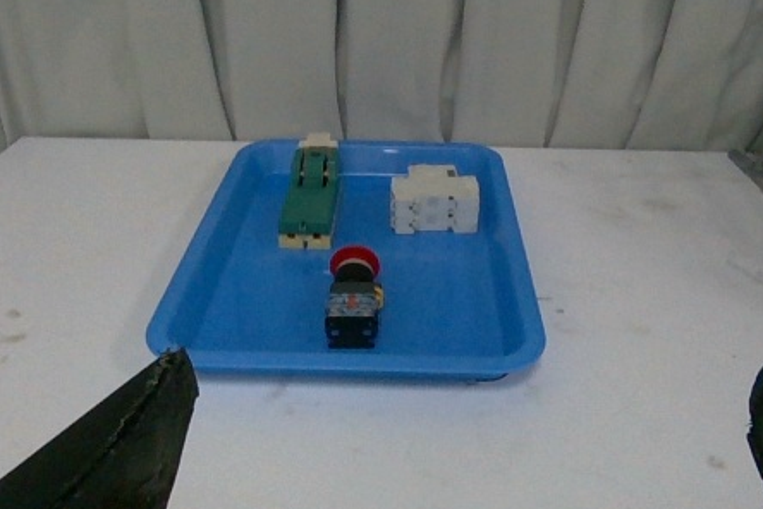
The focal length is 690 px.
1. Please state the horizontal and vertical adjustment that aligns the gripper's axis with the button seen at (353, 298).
Left by 40 millimeters, then down by 219 millimeters
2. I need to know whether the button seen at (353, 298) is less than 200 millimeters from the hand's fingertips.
Nope
